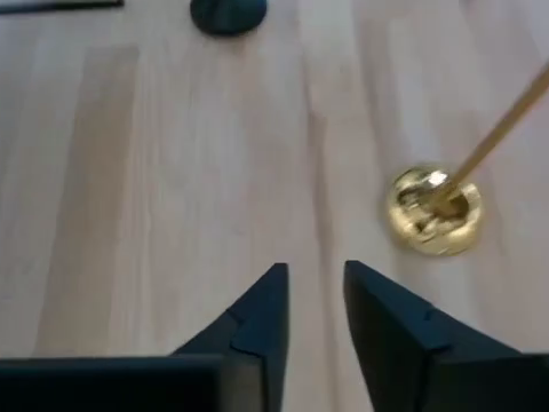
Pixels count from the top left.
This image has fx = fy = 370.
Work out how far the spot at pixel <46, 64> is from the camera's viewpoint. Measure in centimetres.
33.0 centimetres

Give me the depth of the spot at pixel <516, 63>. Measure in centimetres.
29.0 centimetres

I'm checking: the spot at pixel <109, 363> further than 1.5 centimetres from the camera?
yes

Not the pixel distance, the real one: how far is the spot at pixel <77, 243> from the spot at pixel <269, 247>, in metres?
0.139 metres

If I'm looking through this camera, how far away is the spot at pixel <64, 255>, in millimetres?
263 millimetres

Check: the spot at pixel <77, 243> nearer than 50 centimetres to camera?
yes

